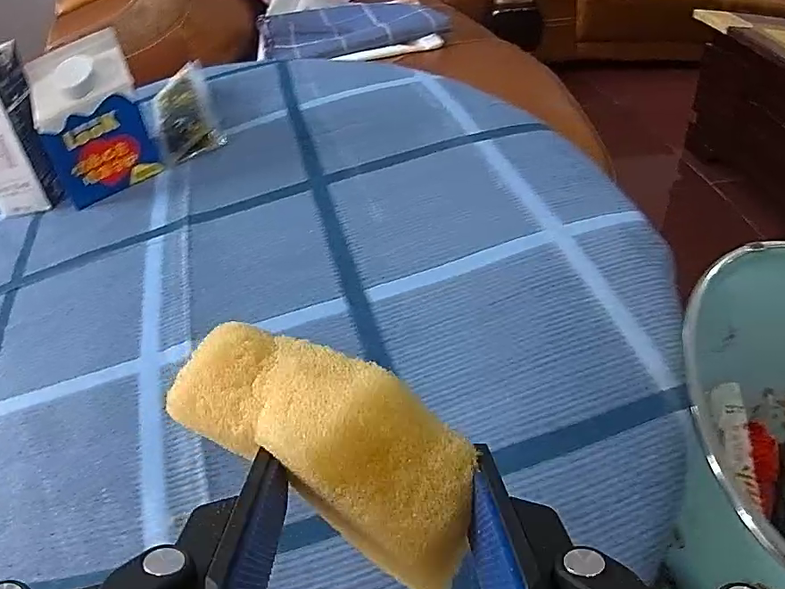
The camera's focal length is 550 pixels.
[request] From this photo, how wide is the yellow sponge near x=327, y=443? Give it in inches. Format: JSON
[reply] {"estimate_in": 1.2}
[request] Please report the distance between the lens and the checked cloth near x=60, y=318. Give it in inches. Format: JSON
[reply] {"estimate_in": 11.0}
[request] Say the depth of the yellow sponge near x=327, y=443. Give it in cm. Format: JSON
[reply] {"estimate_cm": 10.4}
